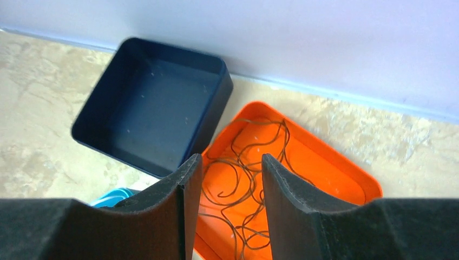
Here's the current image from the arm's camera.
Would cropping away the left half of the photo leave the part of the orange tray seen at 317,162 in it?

Yes.

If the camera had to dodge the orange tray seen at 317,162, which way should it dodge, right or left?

Left.

